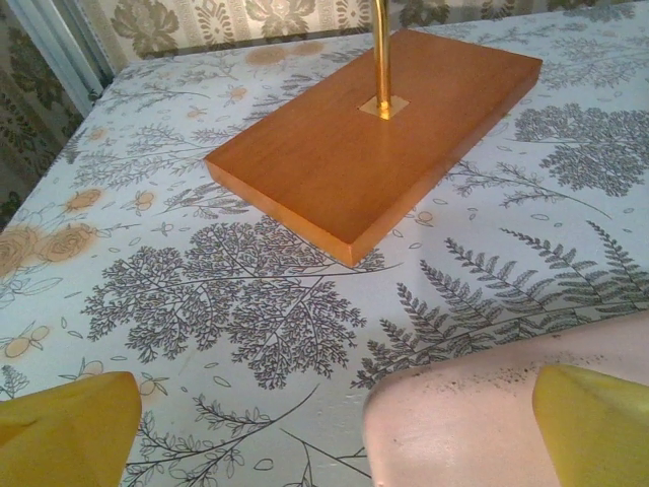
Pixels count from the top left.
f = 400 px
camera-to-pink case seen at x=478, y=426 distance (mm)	103
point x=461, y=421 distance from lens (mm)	103
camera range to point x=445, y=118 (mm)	245
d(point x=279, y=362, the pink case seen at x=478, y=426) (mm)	91
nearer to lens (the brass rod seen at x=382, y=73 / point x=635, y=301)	point x=635, y=301
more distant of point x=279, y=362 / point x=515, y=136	point x=515, y=136
